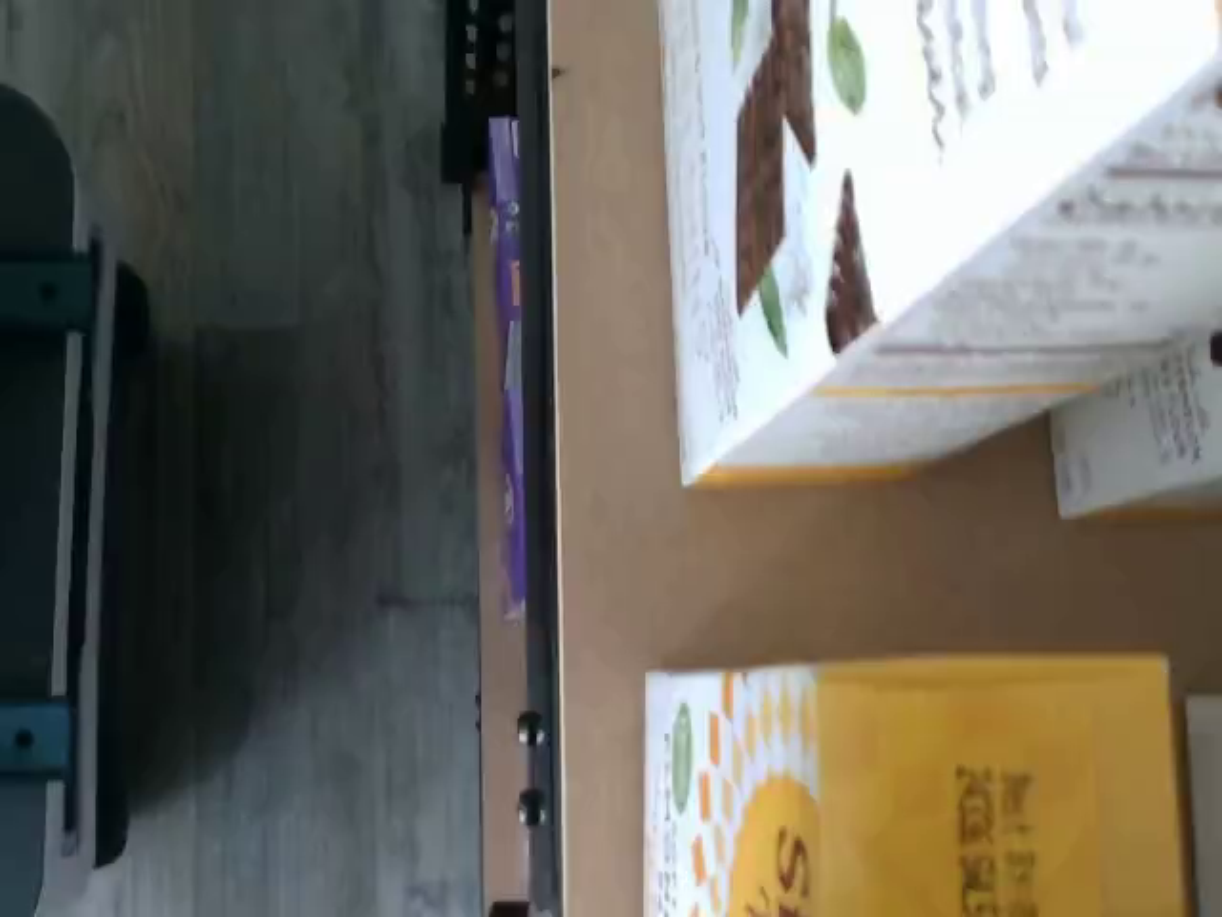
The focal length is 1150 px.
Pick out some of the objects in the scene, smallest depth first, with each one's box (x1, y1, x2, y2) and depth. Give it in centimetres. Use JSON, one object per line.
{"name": "yellow and white box", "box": [643, 657, 1184, 917], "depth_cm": 13.1}
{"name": "yellow and white box", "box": [659, 0, 1222, 485], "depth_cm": 13.8}
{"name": "yellow and white box", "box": [1052, 334, 1222, 518], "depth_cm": 25.0}
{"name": "purple package", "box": [489, 118, 527, 619], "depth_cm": 75.7}

